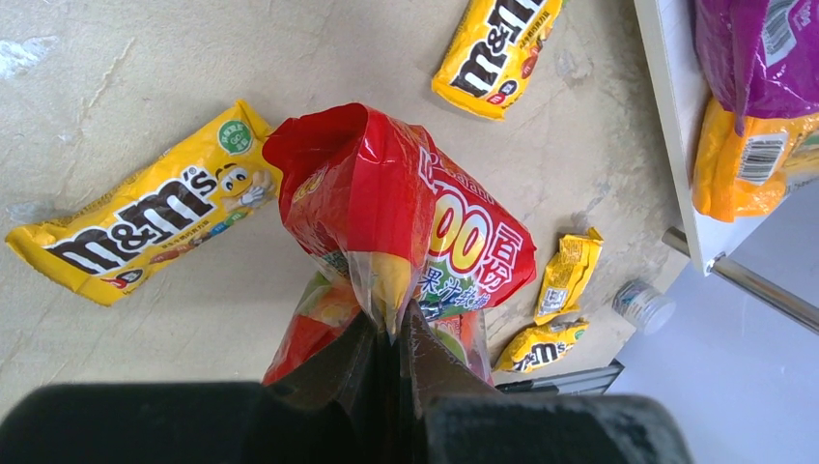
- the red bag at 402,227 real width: 0.061m
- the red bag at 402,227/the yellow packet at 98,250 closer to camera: the red bag
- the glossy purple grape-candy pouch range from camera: 0.200m
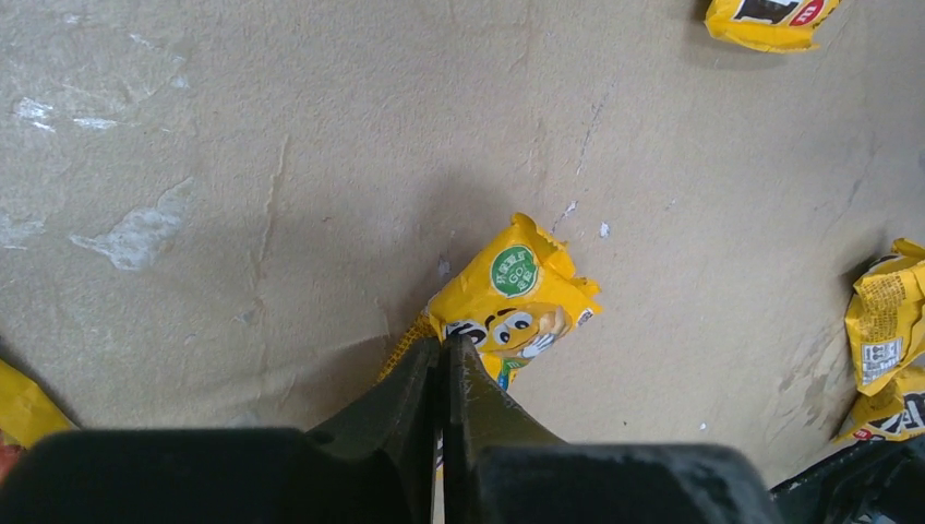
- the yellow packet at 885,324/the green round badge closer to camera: the green round badge
